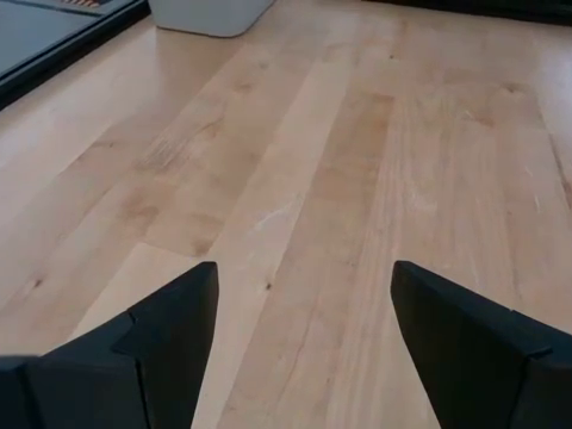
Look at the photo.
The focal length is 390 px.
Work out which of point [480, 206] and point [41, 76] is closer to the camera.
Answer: Point [480, 206] is closer.
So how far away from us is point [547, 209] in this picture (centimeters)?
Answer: Point [547, 209] sits about 29 cm away.
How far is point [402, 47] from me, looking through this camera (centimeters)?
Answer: It's about 48 cm away.
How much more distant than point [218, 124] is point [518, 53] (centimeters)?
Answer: About 13 cm further away.
